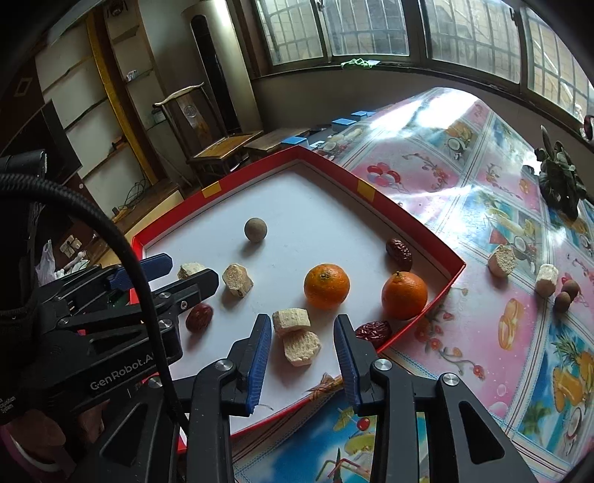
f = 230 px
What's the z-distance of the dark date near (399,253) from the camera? 0.178 metres
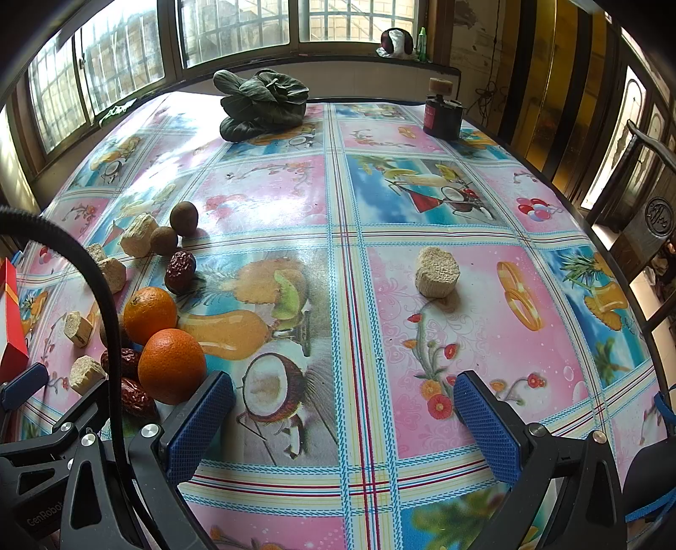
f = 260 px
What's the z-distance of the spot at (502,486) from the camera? 0.079 metres
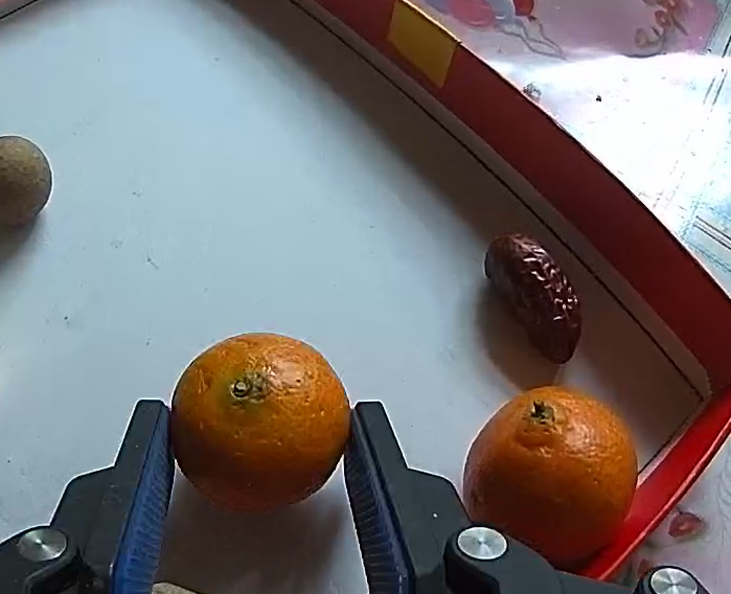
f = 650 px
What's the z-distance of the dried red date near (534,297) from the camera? 0.144 metres
